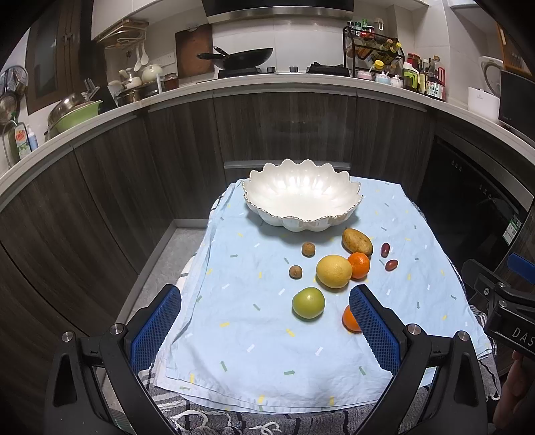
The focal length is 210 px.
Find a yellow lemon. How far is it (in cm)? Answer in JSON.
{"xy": [333, 269], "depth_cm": 30.1}
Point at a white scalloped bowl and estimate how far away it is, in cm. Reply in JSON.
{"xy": [305, 195], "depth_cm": 54.2}
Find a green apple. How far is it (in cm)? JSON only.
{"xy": [309, 302], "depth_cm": 26.5}
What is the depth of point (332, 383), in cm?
20.2
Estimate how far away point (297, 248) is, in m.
0.403
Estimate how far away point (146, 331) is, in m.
0.066
